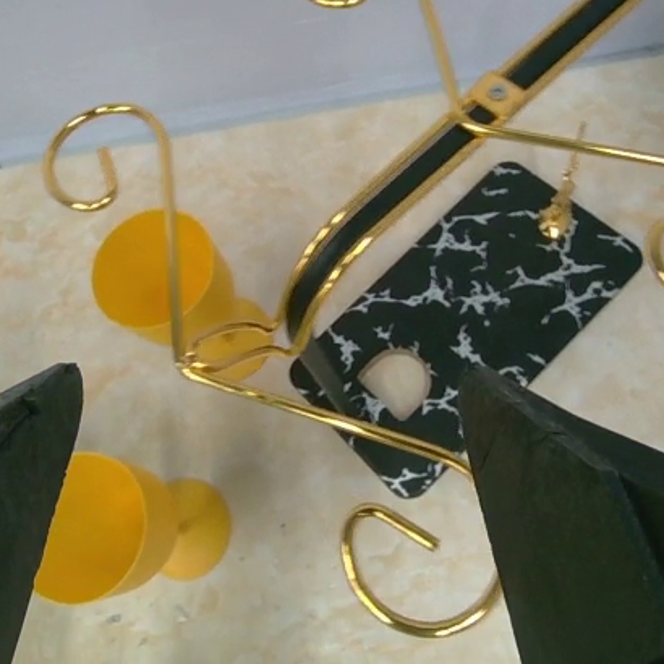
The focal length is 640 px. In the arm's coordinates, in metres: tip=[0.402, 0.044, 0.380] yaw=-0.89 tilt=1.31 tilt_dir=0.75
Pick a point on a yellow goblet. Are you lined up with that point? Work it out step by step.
Yellow goblet: pixel (127, 525)
Going straight down, the gripper lands at: (383, 507)
Offset right in the image ≈ -0.151 m
Offset up in the image ≈ -0.018 m
Image right, in the arm's axes = (cos(yaw), sin(yaw)) = (cos(-0.89), sin(-0.89)) = (0.629, -0.777)
Image up, in the arm's axes = (-sin(yaw), cos(yaw)) = (0.777, 0.629)
Move = offset right * image right + offset up * image up = -0.151 * (0.629, -0.777) + (-0.018) * (0.777, 0.629) = (-0.109, 0.106) m
Target = tip + move = (0.402, 0.044) + (-0.109, 0.106) = (0.293, 0.150) m
Length of the move = sqrt((-0.109)^2 + 0.106^2) = 0.152 m
Lined up (within 0.02 m)? 0.152 >= 0.02, so no
